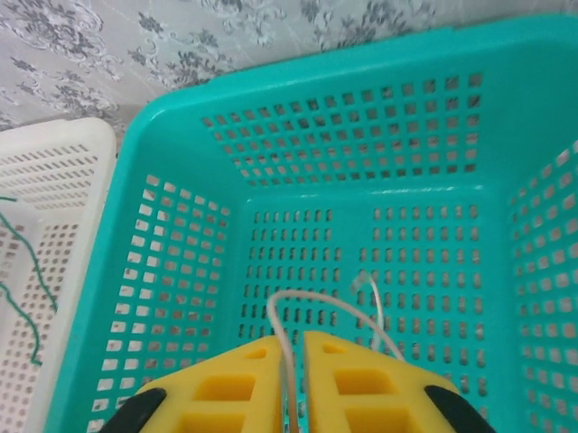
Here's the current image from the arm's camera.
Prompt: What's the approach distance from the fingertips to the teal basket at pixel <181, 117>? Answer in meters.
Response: The teal basket at pixel <181, 117>: 0.167 meters.

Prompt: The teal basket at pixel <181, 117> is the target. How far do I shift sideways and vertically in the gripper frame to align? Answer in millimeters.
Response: The gripper should go 72 millimeters left and 33 millimeters up.

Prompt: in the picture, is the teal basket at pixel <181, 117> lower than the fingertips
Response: No.

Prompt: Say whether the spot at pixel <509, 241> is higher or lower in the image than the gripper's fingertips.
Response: In the image, the spot at pixel <509, 241> appears higher than the gripper's fingertips.

